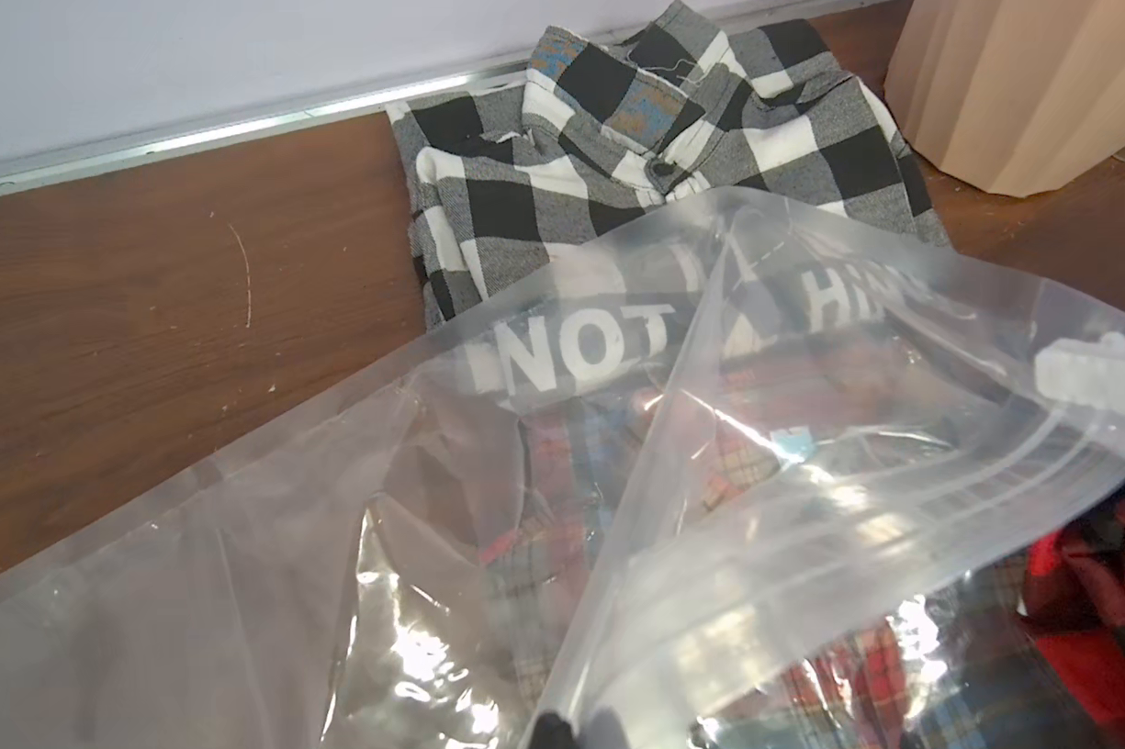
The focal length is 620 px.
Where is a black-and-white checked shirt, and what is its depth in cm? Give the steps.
Position in the image: (638, 123)
Endpoints: (409, 187), (887, 110)
Span in the image = sqrt((887 - 409)^2 + (187 - 110)^2) = 484 px
Actual span: about 29.1 cm
Depth = focal length * actual span / span in the image = 620 * 29.1 / 484 = 37.3 cm
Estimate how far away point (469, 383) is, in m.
0.32
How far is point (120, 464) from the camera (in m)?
0.30
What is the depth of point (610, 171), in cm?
38.0
